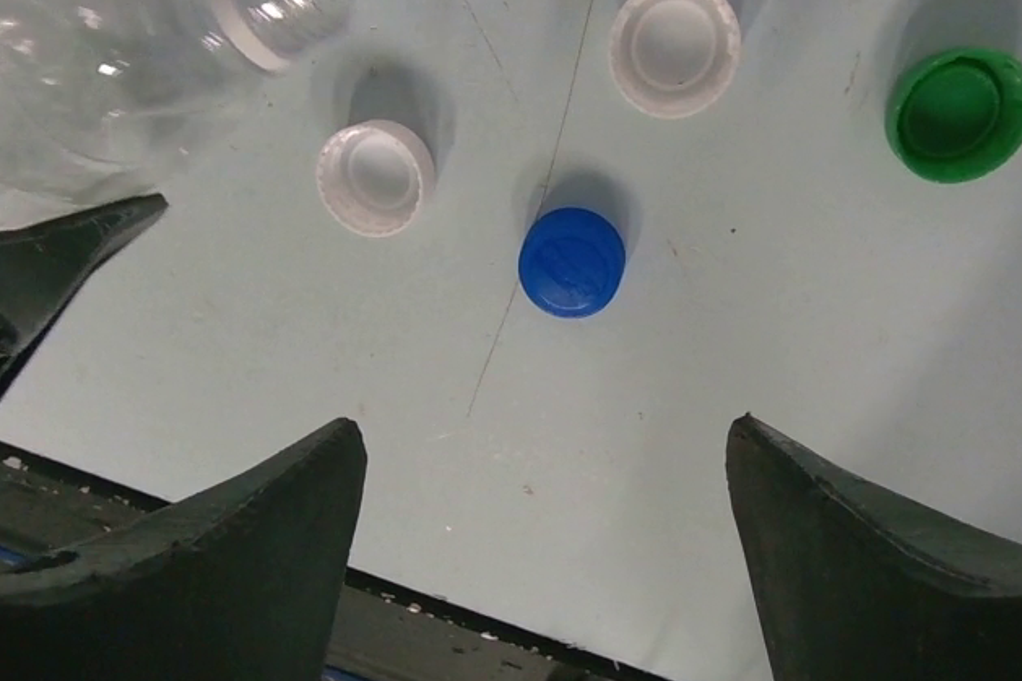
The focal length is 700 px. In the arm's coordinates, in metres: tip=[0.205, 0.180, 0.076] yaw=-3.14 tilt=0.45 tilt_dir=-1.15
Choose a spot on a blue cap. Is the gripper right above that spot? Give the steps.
Blue cap: at (572, 262)
Going straight down, the gripper lands at: (583, 317)
Error right in the picture ≈ -0.004 m
Error up in the picture ≈ 0.016 m
Picture right, in the arm's axes = (cos(yaw), sin(yaw)) = (cos(-3.14), sin(-3.14)) = (-1.000, -0.002)
Picture up, in the arm's axes = (-sin(yaw), cos(yaw)) = (0.002, -1.000)
Move = error right × picture right + error up × picture up = -0.004 × (-1.000, -0.002) + 0.016 × (0.002, -1.000) = (0.004, -0.016) m
Target = tip + move = (0.205, 0.180) + (0.004, -0.016) = (0.209, 0.164) m
Distance to move = √(0.004² + (-0.016)²) = 0.016 m
Lined up (within 0.02 m)? 0.016 < 0.02, so yes
